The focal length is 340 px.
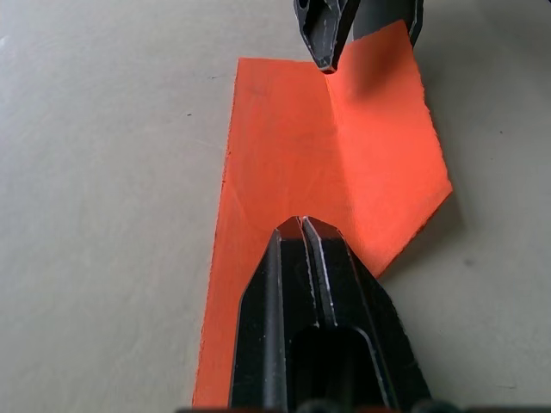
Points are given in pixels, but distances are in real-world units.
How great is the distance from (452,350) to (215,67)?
13.4 centimetres

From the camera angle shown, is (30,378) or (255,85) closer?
(30,378)

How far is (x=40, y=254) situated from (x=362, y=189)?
9.8cm

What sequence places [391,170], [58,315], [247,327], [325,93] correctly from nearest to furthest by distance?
[247,327] → [58,315] → [391,170] → [325,93]

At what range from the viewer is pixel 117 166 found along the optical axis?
0.115 meters

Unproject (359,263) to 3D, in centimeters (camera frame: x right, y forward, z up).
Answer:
(1.8, 7.2, -1.2)

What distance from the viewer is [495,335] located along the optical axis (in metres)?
0.085

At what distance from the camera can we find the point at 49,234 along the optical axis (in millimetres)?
100

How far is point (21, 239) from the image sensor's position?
3.88 inches

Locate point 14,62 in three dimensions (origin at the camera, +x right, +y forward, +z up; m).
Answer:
(-0.116, 0.148, 0.063)

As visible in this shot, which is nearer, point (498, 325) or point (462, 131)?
point (498, 325)

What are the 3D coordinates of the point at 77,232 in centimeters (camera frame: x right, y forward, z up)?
(-5.9, 10.1, -0.8)

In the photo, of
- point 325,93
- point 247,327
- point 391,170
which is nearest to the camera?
point 247,327

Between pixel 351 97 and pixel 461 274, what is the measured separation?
0.073 meters

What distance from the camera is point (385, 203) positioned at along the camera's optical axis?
0.334 ft

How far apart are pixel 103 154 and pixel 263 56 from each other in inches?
3.14

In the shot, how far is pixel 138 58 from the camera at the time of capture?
0.493ft

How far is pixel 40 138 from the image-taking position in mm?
122

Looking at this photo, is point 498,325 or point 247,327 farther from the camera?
point 498,325

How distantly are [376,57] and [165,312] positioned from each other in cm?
11.4

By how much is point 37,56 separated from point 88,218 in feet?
0.326

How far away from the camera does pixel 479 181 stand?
110 mm

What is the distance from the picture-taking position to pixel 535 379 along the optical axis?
0.263 ft
